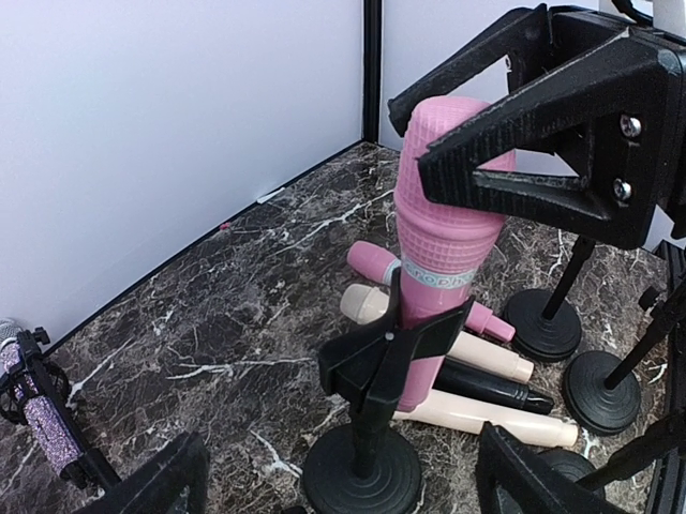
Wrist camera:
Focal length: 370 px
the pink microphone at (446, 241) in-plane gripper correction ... 3.4 cm to the right / 4.4 cm up.
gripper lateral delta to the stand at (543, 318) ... 25.6 cm to the right.
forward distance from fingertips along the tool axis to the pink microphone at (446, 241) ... 4.8 cm.
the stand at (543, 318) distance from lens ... 40.3 cm.
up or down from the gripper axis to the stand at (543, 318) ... Down.
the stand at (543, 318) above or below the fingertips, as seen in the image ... Above.
